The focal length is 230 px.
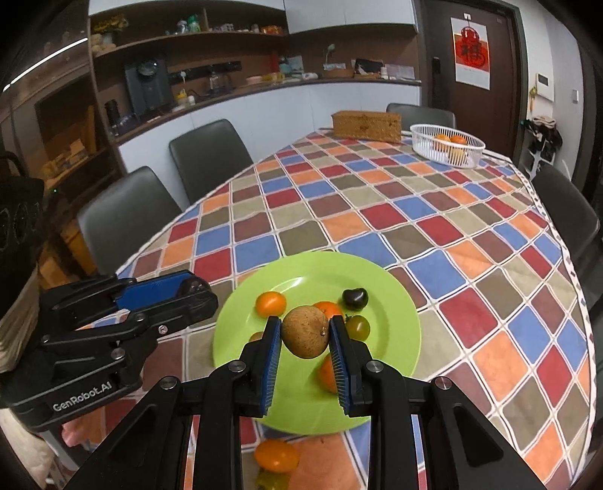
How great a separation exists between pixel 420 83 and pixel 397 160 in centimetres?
139.5

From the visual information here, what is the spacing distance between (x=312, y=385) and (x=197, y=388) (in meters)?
0.158

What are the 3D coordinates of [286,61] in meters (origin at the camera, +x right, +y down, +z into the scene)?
(-0.181, -1.908, 1.630)

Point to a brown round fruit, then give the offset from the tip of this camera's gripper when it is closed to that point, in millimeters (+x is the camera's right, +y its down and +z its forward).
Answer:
[305, 332], offset (-1, -1, -20)

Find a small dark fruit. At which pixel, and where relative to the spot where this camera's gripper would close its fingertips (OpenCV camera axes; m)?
[355, 298], offset (0.053, 0.005, 0.114)

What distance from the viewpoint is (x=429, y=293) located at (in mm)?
262

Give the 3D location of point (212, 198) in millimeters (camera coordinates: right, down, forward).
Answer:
(-234, -155, 542)

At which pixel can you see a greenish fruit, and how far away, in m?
(358, 327), 0.216 m

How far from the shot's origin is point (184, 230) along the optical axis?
44.8 cm

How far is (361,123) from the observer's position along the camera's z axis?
712 mm

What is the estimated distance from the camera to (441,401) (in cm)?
5.4

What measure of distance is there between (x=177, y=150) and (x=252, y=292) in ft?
2.926

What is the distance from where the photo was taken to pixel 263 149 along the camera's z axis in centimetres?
134.6

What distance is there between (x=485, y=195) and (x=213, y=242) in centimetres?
60.8

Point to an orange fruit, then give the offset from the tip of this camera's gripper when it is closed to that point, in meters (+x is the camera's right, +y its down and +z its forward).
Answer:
(276, 455), offset (-0.024, 0.119, 0.006)

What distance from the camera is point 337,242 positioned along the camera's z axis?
13.86 inches

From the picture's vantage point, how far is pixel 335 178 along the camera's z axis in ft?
1.717

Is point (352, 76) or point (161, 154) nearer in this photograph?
point (161, 154)

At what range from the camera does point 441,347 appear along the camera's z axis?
208mm

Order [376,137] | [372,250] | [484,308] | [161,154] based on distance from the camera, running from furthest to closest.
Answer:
1. [161,154]
2. [376,137]
3. [372,250]
4. [484,308]

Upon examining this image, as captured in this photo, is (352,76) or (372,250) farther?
(352,76)
